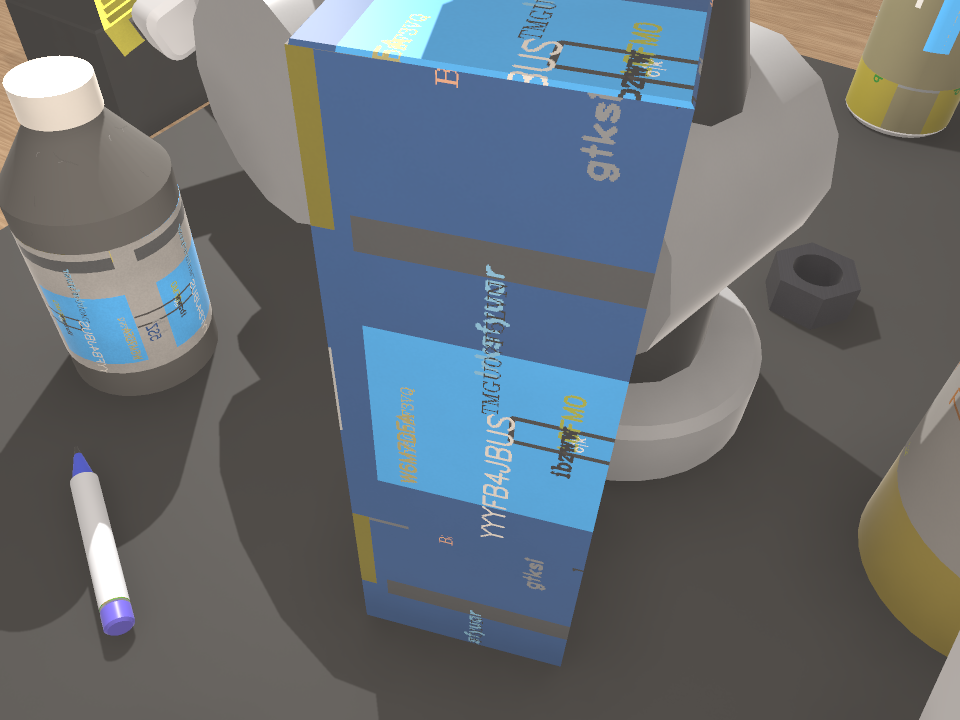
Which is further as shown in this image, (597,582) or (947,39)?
(947,39)

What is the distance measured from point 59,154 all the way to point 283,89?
0.274 ft

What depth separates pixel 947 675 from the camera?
0.769 feet

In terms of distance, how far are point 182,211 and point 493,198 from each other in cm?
22.5

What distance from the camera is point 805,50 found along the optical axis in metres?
2.00

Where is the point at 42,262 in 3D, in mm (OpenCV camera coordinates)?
(-167, -37, 318)

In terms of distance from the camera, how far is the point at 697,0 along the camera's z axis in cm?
16.2

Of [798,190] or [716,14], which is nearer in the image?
[716,14]

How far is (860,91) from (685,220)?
365 mm

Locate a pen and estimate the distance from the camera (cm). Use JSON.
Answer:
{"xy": [100, 549], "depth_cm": 30.7}

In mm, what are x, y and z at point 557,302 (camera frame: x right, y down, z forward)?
(16, -12, 172)

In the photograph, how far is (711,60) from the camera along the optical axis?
25.5cm

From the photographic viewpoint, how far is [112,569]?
0.30m

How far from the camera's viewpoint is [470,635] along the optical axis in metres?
0.29

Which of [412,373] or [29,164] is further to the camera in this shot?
[29,164]

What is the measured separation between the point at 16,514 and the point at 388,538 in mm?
168

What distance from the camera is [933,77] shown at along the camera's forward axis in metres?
0.51

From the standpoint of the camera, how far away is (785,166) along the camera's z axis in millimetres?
284
